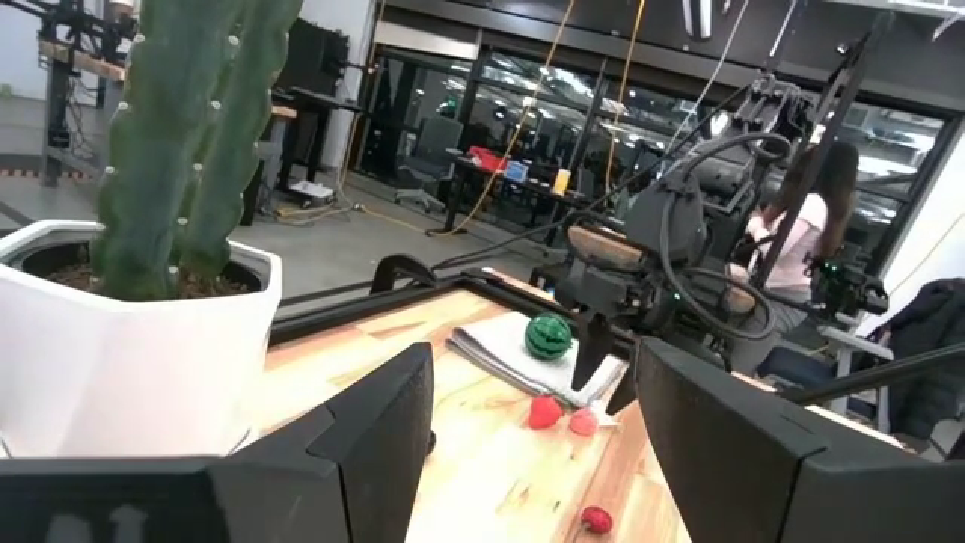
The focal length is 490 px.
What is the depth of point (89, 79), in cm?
303.9
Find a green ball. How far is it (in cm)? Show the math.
Location: (548, 329)
Endpoints: (548, 314), (548, 359)
Size in pixels = 359 - 314 = 45 px
Physical size ≈ 5.8 cm
Distance from the camera = focal length · physical size / size in pixels = 490 · 5.8 / 45 = 63.2 cm
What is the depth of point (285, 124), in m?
3.657
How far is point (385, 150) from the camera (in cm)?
511.7
